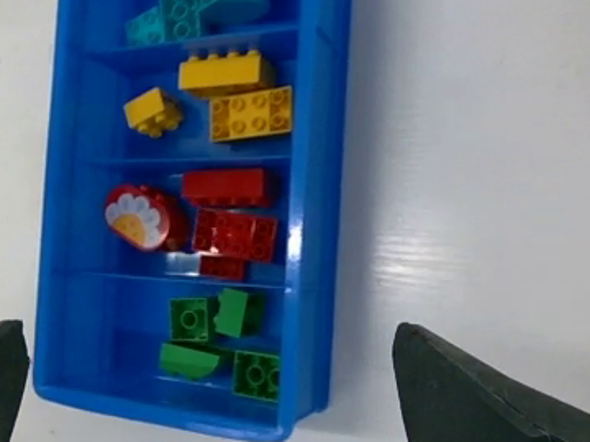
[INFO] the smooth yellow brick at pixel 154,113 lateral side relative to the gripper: left
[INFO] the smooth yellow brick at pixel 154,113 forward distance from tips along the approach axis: 307 millimetres
